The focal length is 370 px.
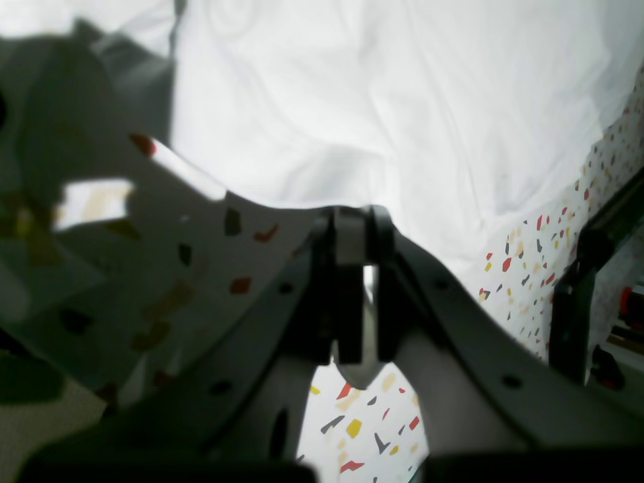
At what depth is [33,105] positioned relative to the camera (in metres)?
0.111

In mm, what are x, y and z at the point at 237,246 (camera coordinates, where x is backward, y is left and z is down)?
(-154, 34, 2)

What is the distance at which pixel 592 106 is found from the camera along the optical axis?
0.327 meters

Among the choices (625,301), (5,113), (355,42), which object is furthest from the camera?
(625,301)

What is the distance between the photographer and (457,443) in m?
0.067

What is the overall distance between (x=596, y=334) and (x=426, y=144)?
0.566 metres

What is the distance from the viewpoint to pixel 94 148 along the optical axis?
4.78 inches

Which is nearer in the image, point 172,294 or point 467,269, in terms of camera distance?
point 172,294

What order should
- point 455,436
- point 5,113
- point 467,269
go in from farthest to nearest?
point 467,269 → point 5,113 → point 455,436

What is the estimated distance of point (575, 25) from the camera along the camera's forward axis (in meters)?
0.278

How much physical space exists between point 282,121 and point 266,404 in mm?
115

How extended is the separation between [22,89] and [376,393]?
8.54 inches

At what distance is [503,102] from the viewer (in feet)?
0.784

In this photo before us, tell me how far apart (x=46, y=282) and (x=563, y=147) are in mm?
361

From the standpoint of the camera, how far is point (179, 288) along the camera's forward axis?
0.474 feet

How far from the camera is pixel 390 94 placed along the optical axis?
17.7 cm

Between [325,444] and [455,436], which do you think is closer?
[455,436]

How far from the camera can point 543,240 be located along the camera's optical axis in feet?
1.104

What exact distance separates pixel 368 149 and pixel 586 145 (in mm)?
292

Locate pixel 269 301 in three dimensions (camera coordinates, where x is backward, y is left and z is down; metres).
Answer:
(-0.080, 0.011, 0.013)

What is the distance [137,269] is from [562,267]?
1.361 ft

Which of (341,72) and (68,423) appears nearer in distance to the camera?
(341,72)

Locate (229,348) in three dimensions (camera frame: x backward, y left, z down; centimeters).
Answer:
(-6.8, 1.6, 1.9)
